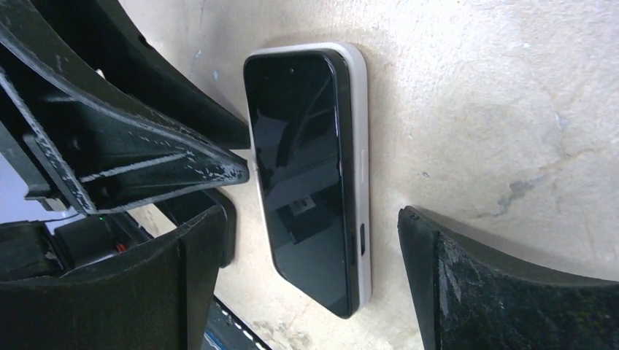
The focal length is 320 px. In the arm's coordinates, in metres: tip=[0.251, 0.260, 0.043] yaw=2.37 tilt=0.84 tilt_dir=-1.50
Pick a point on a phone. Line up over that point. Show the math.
Phone: at (306, 168)
Spot straight below the gripper: (327, 203)
Offset right in the picture ≈ -0.014 m
Offset up in the picture ≈ 0.016 m
Picture right, in the arm's axes = (cos(yaw), sin(yaw)) = (cos(2.37), sin(2.37)) = (-0.717, 0.697)
Picture up, in the arm's axes = (-sin(yaw), cos(yaw)) = (-0.697, -0.717)
Move = offset right · picture right + offset up · picture up = -0.014 · (-0.717, 0.697) + 0.016 · (-0.697, -0.717) = (-0.001, -0.021) m
Goal = tip + move = (0.251, 0.260) + (-0.001, -0.021) = (0.250, 0.239) m
Distance to move = √((-0.001)² + (-0.021)²) = 0.021 m
Lined up before the move (within 0.02 m)? 0.021 ≥ 0.02, so no
